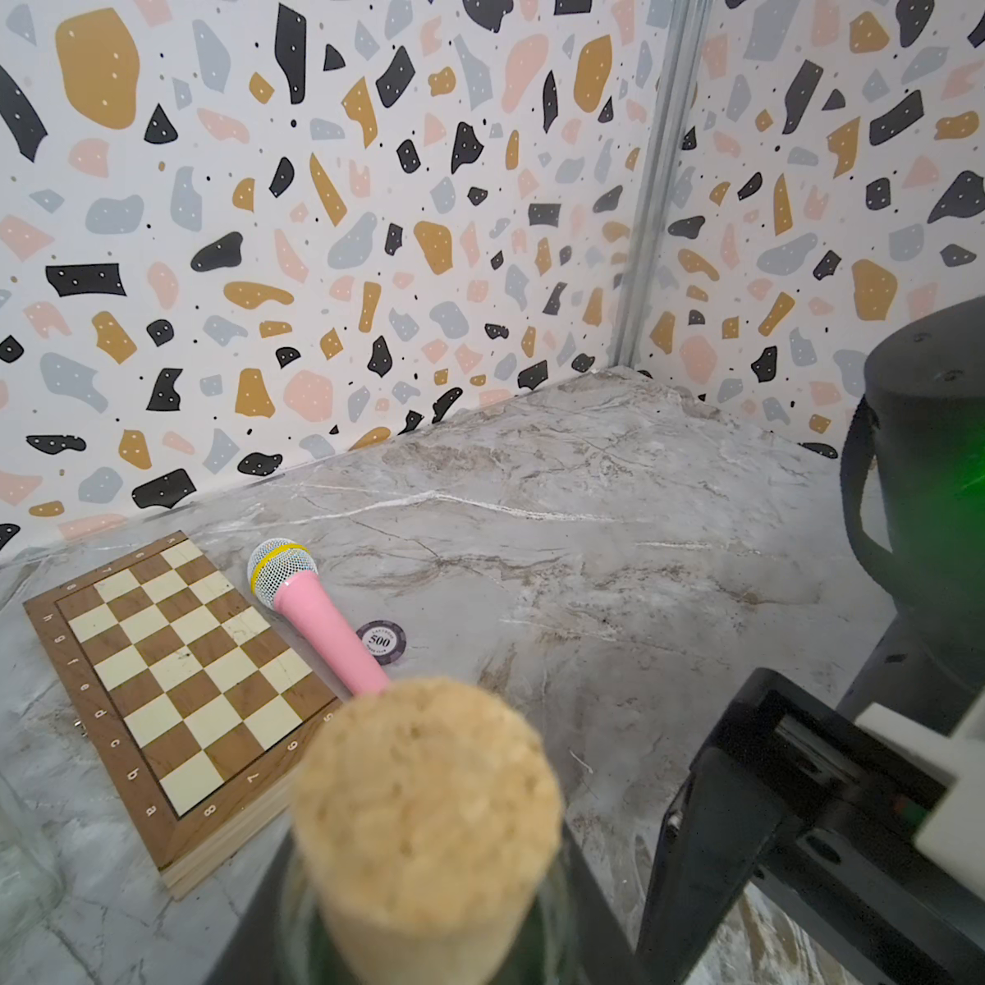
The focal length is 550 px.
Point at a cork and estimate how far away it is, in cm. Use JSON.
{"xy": [471, 853], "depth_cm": 6.3}
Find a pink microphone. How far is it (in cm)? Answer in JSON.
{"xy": [286, 583], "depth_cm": 40.2}
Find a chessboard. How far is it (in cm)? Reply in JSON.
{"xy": [203, 706], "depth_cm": 33.5}
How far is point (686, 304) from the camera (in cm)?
75.1
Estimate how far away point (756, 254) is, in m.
0.660
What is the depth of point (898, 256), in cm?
55.4
